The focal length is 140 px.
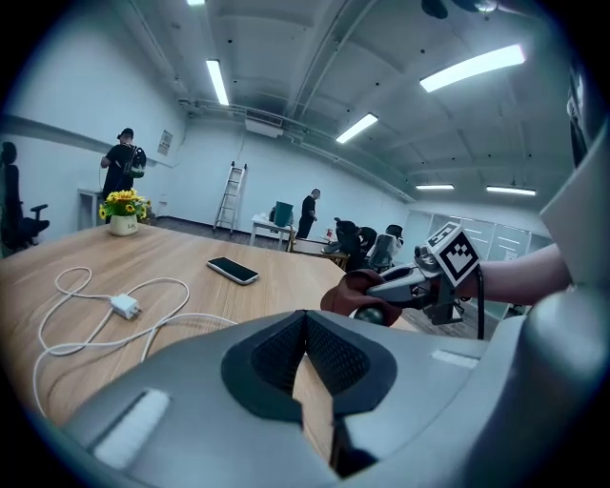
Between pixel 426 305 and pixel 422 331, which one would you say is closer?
pixel 426 305

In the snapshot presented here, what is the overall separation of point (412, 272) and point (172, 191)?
4.823 m

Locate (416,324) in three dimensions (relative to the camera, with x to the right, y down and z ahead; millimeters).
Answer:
(1547, 1145, 1506)

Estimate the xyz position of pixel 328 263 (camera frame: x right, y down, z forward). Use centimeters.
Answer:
(13.2, 12.1, 76.4)

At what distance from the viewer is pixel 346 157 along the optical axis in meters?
3.841

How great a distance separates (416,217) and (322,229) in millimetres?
3923

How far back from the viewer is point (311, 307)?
34.7cm

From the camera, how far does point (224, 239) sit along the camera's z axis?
2.941 meters

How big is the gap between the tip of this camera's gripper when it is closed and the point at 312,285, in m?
0.371

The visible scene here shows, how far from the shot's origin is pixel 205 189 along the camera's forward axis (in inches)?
128.15

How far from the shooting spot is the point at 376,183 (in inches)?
182.88

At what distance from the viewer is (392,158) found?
4.067 metres

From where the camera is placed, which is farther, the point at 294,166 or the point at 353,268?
the point at 294,166

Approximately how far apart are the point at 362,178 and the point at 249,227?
12.940 feet

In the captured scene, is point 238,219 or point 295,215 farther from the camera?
point 295,215

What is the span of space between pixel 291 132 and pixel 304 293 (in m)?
3.977

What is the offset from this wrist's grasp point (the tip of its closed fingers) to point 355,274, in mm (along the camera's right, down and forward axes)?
(84, 5, 132)

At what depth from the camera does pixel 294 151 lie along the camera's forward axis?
3717mm

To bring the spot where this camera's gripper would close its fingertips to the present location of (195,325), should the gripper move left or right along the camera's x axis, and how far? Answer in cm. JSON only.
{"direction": "left", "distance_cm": 19.1}

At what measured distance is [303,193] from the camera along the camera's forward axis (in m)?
4.023

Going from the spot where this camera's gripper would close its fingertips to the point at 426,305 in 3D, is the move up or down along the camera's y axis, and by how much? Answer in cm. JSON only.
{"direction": "down", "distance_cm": 5.2}

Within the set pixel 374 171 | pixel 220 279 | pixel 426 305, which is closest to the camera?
pixel 426 305

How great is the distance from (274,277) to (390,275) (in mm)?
337

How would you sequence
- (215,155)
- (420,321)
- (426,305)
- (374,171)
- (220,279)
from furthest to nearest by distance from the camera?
(374,171), (215,155), (420,321), (220,279), (426,305)

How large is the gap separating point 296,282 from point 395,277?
11.80 inches

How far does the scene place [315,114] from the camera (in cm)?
294.3

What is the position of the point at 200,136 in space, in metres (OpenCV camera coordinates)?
(-2.797, -2.834, 2.884)
